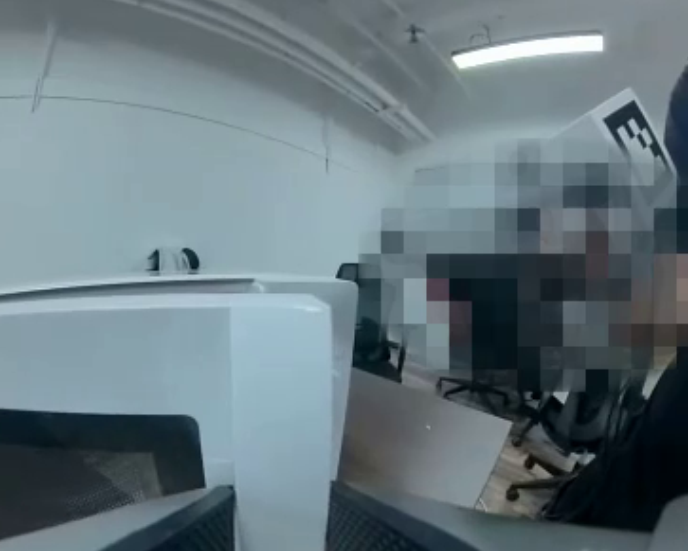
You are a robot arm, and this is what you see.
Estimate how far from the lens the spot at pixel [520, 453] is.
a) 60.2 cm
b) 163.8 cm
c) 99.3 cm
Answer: b) 163.8 cm
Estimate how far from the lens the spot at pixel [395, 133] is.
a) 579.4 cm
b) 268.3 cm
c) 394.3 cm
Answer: c) 394.3 cm
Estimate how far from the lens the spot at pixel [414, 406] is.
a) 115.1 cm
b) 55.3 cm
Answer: b) 55.3 cm
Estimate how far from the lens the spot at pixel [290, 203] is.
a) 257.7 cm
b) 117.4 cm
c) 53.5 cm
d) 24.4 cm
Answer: a) 257.7 cm
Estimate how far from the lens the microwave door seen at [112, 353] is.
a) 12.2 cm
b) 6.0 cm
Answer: b) 6.0 cm
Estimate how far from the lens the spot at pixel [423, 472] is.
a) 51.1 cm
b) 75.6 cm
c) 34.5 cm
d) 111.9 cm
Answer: c) 34.5 cm
